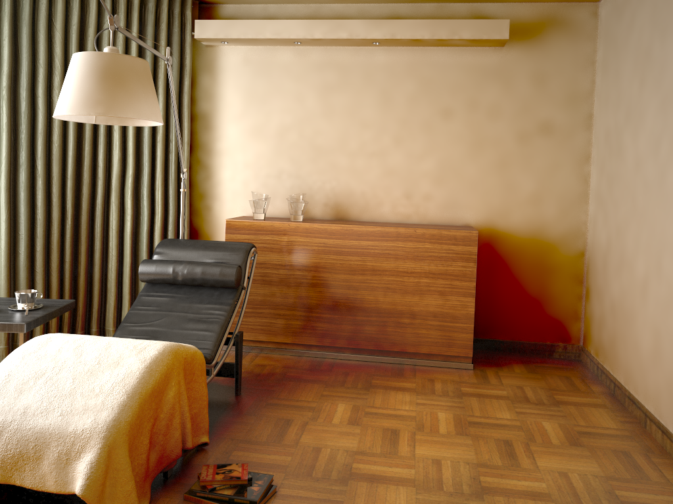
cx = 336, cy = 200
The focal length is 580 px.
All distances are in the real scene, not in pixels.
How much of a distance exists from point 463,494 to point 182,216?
7.58ft

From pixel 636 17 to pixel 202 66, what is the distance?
2.92 m

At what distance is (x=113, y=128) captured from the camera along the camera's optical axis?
12.8 ft

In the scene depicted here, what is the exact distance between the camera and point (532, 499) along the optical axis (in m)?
2.21

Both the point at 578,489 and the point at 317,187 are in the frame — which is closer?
the point at 578,489

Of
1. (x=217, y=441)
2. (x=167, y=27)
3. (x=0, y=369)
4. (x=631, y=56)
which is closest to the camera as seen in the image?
(x=0, y=369)

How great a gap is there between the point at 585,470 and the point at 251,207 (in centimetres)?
252

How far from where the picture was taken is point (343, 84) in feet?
13.9

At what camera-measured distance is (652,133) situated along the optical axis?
3.00 m

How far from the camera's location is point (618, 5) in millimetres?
3589

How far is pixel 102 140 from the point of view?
12.6 ft

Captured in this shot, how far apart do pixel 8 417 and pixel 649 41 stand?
337 centimetres

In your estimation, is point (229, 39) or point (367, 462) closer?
point (367, 462)

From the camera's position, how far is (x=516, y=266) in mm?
4101

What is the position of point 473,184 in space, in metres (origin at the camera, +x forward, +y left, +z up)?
(4.13, -0.97, 0.11)

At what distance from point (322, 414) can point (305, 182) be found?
183 cm

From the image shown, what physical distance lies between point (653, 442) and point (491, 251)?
1635 millimetres

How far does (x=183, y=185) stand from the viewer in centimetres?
368

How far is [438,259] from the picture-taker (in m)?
3.74

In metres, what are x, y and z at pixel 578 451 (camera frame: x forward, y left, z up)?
(2.63, -1.09, -1.14)

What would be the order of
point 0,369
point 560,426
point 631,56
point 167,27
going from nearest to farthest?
point 0,369 < point 560,426 < point 631,56 < point 167,27

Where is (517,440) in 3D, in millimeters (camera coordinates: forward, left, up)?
(2717, -848, -1129)

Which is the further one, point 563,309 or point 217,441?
point 563,309
